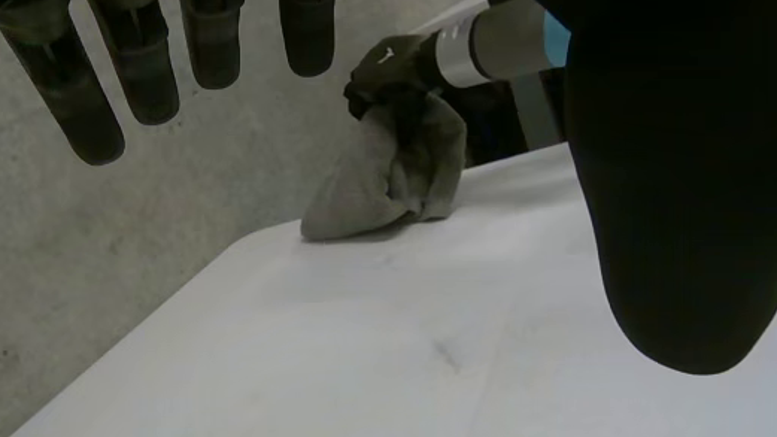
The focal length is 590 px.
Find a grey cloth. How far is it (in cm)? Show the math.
Location: (391, 182)
Endpoints: (369, 110), (392, 224)
Span in the image = sqrt((392 - 369)^2 + (224 - 110)^2) = 116 px
Real span ≈ 12.9 cm
Distance from the camera = focal length * real span / span in the image = 590 * 12.9 / 116 = 65.6 cm
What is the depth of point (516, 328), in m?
0.40
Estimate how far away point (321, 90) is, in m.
1.28
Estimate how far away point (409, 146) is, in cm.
64.4
